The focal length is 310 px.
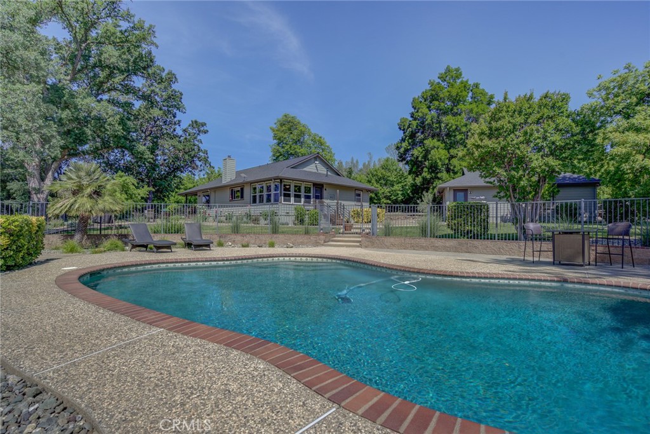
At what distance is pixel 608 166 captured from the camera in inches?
515

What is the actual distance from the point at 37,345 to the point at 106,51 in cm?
2749

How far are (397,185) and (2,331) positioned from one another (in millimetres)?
37484

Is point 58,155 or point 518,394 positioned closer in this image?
point 518,394

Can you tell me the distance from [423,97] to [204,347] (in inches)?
1547

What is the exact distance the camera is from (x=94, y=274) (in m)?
7.75

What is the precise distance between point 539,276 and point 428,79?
34.9m

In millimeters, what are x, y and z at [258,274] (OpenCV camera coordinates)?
(-1905, 1659, 8828)

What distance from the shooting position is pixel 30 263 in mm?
8367

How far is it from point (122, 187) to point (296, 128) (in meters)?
24.1

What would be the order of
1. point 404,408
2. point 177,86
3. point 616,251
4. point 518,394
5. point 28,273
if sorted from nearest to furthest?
point 404,408 < point 518,394 < point 28,273 < point 616,251 < point 177,86

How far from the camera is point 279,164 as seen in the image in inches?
1177

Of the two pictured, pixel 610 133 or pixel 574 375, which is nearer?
pixel 574 375

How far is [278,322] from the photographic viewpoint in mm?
4758

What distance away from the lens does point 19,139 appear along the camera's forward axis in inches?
661

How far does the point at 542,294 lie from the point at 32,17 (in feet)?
91.8

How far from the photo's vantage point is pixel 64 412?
2.18 meters

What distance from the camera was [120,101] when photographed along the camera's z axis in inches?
1096

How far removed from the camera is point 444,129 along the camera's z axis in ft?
116

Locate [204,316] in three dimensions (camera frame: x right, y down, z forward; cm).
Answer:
(-198, 163, 504)

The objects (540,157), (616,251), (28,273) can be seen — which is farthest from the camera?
(540,157)

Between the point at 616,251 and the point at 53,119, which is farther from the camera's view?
the point at 53,119

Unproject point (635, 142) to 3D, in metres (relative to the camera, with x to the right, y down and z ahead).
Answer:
(11.44, -2.74, 11.32)
